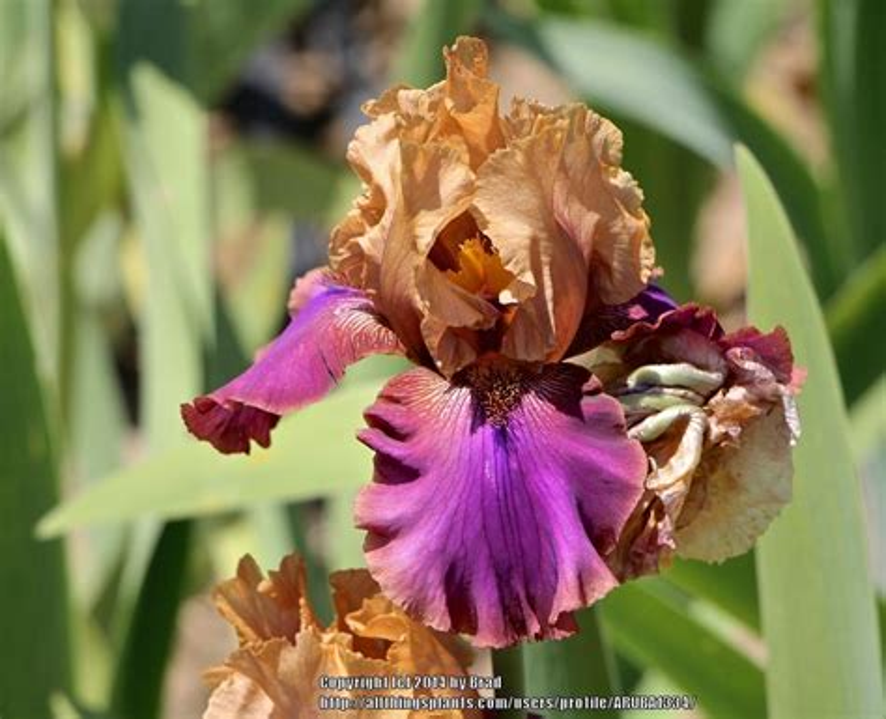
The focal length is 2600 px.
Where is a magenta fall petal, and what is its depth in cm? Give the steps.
Pixel: (498, 499)
Edges: (412, 611), (587, 372)
Size in pixels = sqrt((587 - 412)^2 + (611 - 372)^2) = 296 px
True size: about 7.3 cm
Depth = focal length * true size / size in pixels = 2600 * 7.3 / 296 = 64.1 cm
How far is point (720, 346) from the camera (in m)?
0.669
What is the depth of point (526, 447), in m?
0.649
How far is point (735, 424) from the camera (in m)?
0.665
